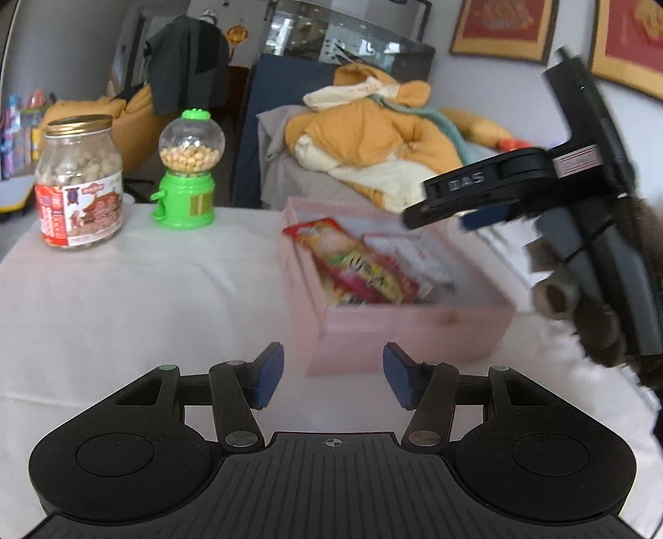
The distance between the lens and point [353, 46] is 141.6 cm.
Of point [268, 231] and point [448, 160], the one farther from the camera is point [448, 160].
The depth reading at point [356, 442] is 6.0 cm.
